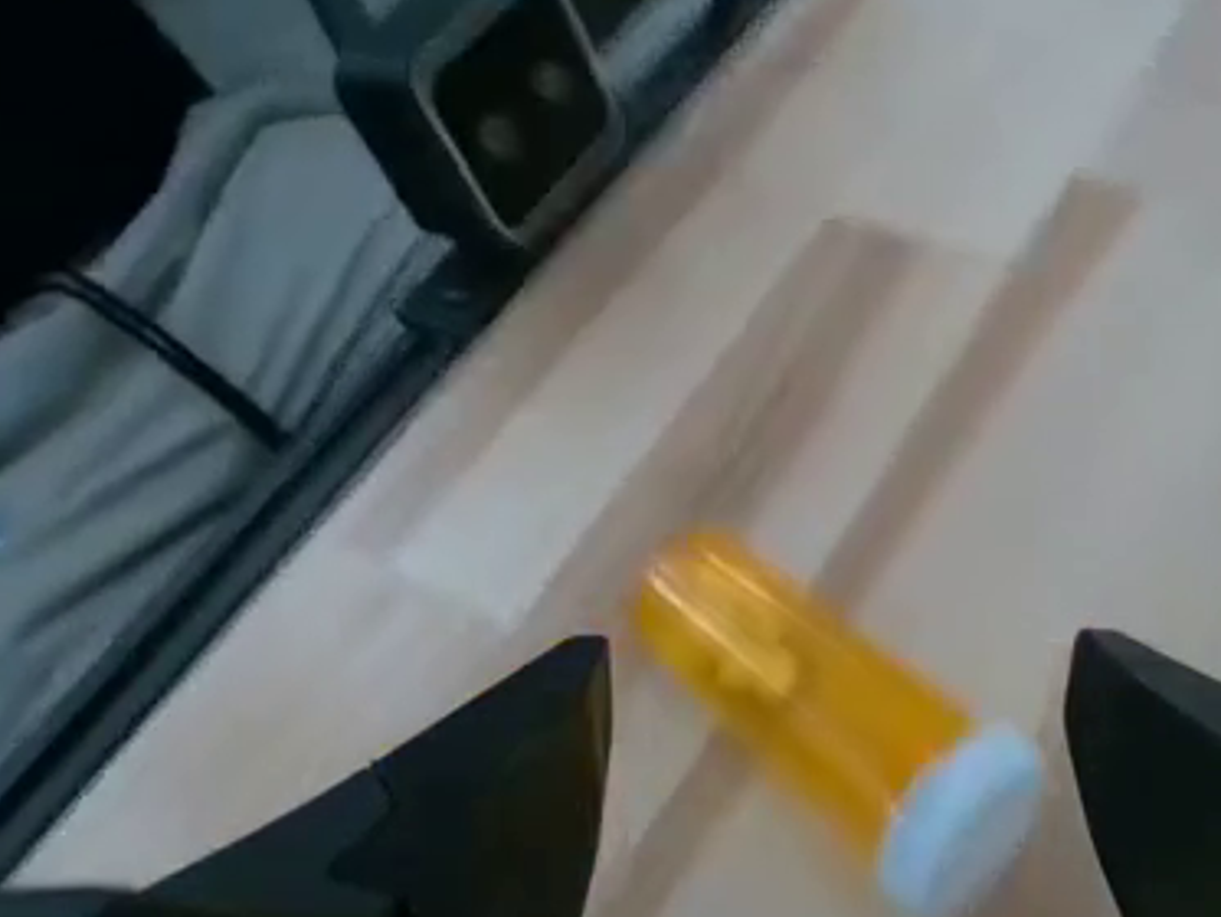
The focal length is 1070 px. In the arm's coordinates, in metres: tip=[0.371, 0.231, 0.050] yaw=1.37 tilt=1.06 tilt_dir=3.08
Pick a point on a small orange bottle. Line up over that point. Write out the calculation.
Small orange bottle: at (924, 777)
Spot straight below the gripper: (894, 796)
Gap right in the picture ≈ 0.004 m
Gap up in the picture ≈ 0.002 m
Picture right, in the arm's axes = (cos(yaw), sin(yaw)) = (cos(1.37), sin(1.37)) = (0.199, 0.980)
Picture up, in the arm's axes = (-sin(yaw), cos(yaw)) = (-0.980, 0.199)
Move = gap right × picture right + gap up × picture up = 0.004 × (0.199, 0.980) + 0.002 × (-0.980, 0.199) = (-0.001, 0.004) m
Target = tip + move = (0.371, 0.231) + (-0.001, 0.004) = (0.370, 0.235) m
Distance to move = √((-0.001)² + 0.004²) = 0.004 m
Lined up before the move (within 0.02 m)? 0.004 < 0.02, so yes
